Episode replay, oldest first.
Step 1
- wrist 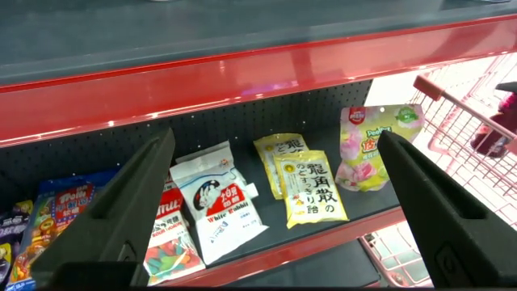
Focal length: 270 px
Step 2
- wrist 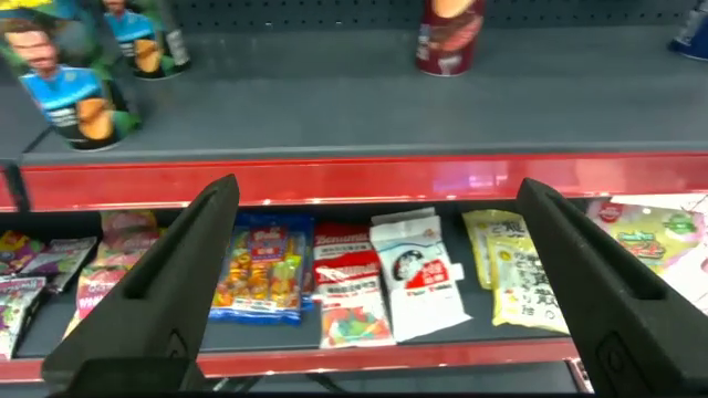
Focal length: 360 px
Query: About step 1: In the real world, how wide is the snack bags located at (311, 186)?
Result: 0.120 m
